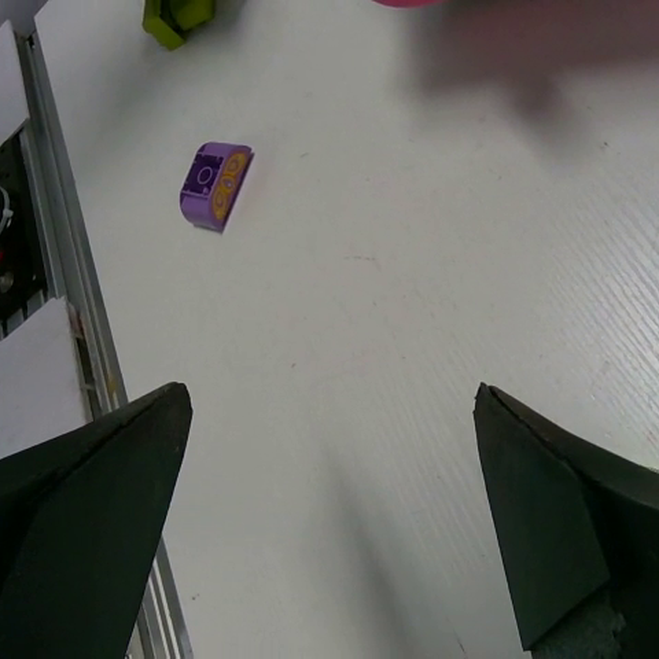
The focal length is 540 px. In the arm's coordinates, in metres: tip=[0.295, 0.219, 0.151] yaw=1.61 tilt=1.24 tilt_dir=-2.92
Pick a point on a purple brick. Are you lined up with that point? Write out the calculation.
Purple brick: pixel (218, 170)
Spot straight below the gripper: (467, 447)
Gap right in the picture ≈ -0.156 m
Gap up in the picture ≈ 0.190 m
Picture right, in the arm's axes = (cos(yaw), sin(yaw)) = (cos(1.61), sin(1.61)) = (-0.039, 0.999)
Picture up, in the arm's axes = (-sin(yaw), cos(yaw)) = (-0.999, -0.039)
Move = gap right * picture right + gap up * picture up = -0.156 * (-0.039, 0.999) + 0.190 * (-0.999, -0.039) = (-0.184, -0.163) m
New position = tip + move = (0.295, 0.219) + (-0.184, -0.163) = (0.111, 0.056) m
Length of the move = sqrt((-0.184)^2 + (-0.163)^2) = 0.246 m
Lined up (within 0.02 m)? 0.246 >= 0.02, so no
